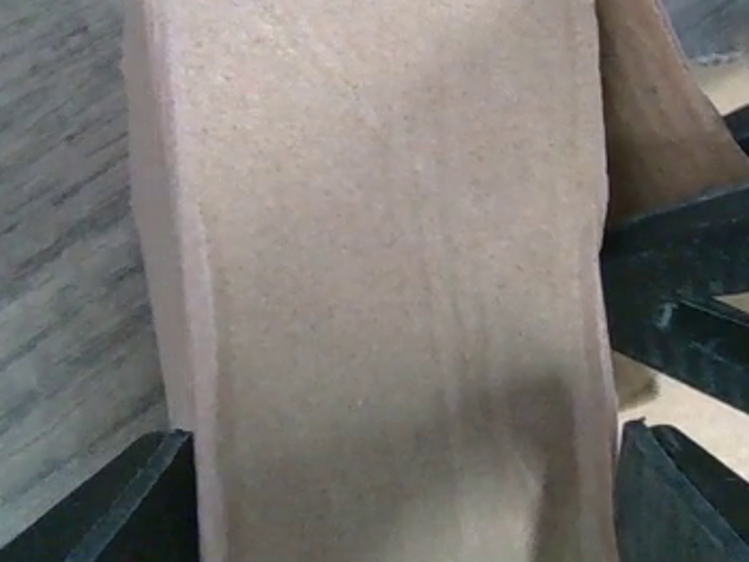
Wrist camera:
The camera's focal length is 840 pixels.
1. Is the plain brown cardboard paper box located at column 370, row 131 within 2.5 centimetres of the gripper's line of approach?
No.
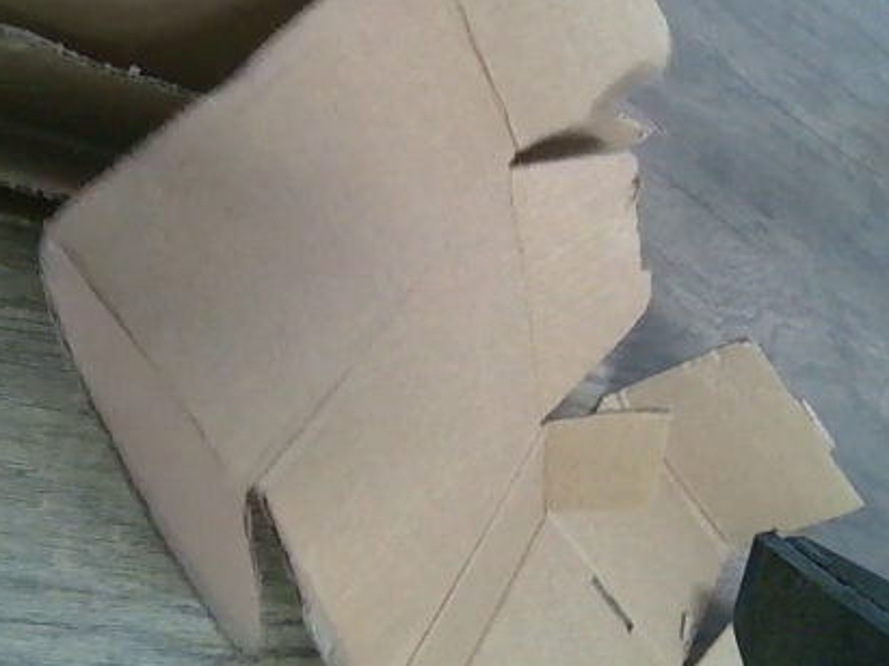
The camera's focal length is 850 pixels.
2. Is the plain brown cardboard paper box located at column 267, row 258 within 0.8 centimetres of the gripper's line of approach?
No.
